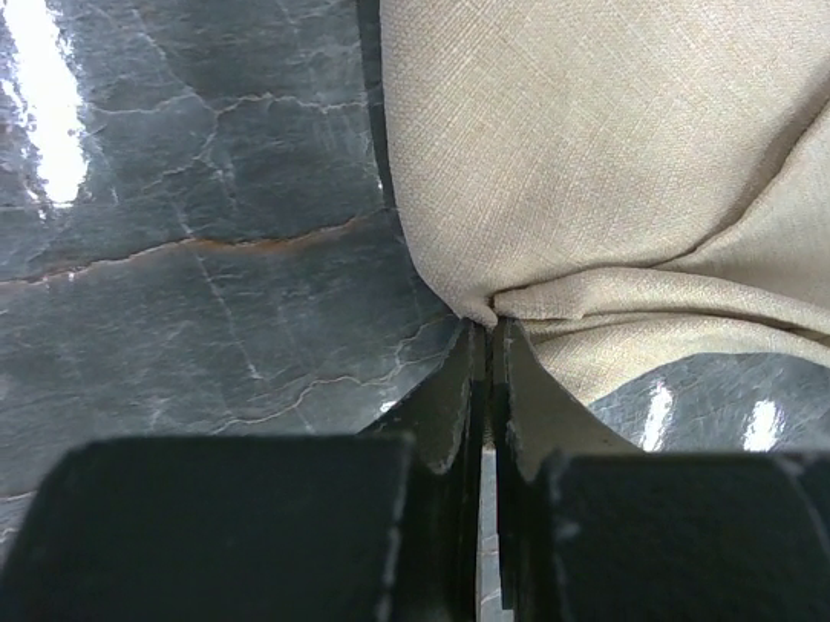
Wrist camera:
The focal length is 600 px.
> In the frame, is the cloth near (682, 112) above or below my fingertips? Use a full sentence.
The cloth near (682, 112) appears above the fingertips in the frame.
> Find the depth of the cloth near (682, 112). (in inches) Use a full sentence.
The cloth sits 5.9 in from the camera.
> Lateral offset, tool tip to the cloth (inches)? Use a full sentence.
Lining my fingers up with the cloth takes a sideways move of 1.9 in right.
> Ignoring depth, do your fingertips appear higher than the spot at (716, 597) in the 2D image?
Yes.
